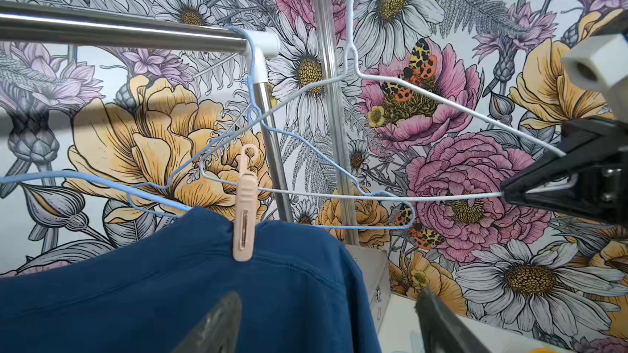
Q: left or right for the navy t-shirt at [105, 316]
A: Should be left.
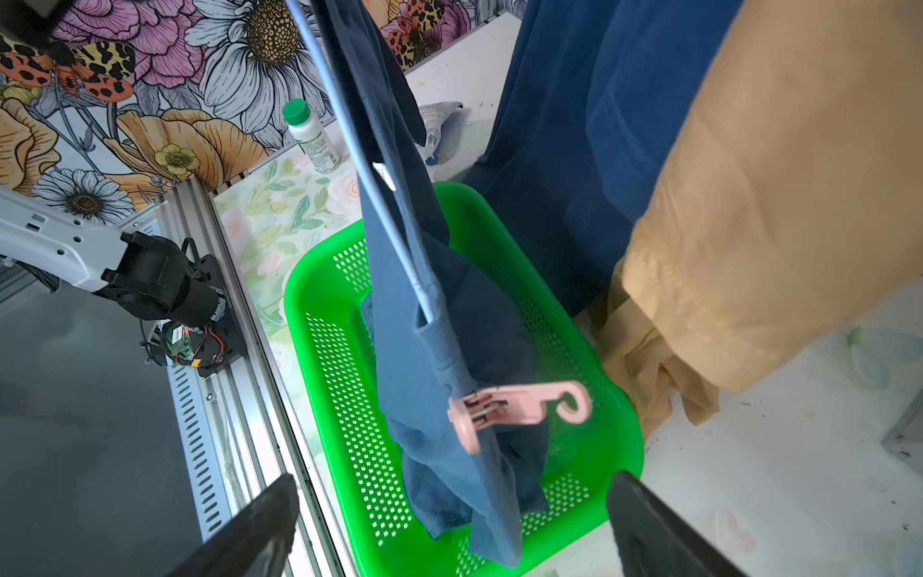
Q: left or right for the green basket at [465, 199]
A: Should be right.
